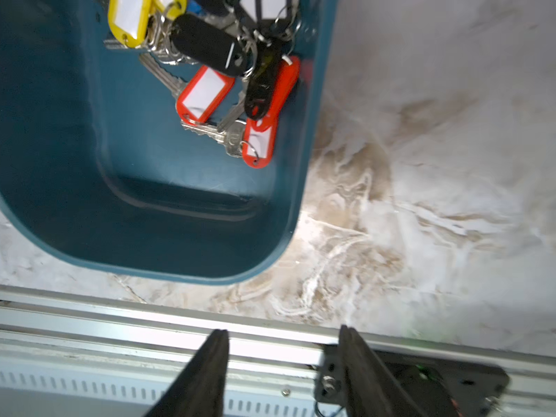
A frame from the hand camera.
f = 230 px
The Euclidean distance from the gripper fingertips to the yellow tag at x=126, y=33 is 19.0 centimetres.
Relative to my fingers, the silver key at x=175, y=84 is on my left.
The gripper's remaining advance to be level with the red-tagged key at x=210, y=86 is 11.6 centimetres.
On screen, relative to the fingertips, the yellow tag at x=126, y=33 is higher.
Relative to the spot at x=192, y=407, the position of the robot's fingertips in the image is higher.
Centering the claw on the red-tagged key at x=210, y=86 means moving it 5.3 centimetres to the left and 8.6 centimetres up.
